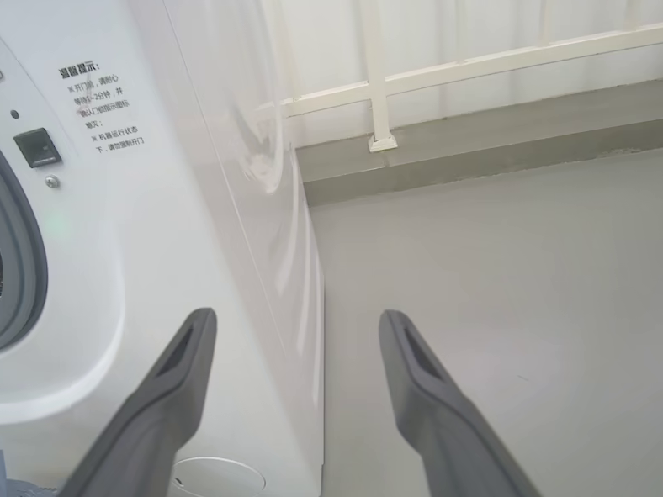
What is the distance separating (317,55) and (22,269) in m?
0.754

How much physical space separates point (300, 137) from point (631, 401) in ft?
2.636

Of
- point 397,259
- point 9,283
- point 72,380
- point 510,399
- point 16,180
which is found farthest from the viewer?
point 397,259

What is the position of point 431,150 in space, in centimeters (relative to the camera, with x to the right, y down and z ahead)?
(22.0, -21.9, 94.7)

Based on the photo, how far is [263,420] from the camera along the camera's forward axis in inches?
13.86

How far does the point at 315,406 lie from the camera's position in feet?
1.581

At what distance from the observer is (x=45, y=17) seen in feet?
0.568

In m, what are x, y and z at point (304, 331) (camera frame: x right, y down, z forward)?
(-0.031, 0.097, 0.484)

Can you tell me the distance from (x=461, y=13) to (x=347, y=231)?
48.1 centimetres

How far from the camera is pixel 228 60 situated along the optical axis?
0.309 metres

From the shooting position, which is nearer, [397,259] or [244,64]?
[244,64]

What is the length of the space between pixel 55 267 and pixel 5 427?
226mm

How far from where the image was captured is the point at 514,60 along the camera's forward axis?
2.902 ft

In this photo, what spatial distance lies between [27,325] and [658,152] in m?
1.090

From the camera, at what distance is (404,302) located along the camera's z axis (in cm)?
69.6

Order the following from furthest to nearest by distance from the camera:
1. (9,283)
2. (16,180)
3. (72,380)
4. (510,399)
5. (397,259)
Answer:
(397,259) > (510,399) > (72,380) > (9,283) > (16,180)

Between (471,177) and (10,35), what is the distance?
34.88 inches

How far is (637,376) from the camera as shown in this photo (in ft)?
1.741

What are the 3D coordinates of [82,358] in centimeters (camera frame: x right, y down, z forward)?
(-21.3, 9.5, 33.1)

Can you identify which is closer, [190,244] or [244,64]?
[190,244]

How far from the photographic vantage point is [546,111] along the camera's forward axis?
98.0cm

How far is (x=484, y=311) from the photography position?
0.654 meters

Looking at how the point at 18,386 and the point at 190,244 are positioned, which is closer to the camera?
the point at 190,244
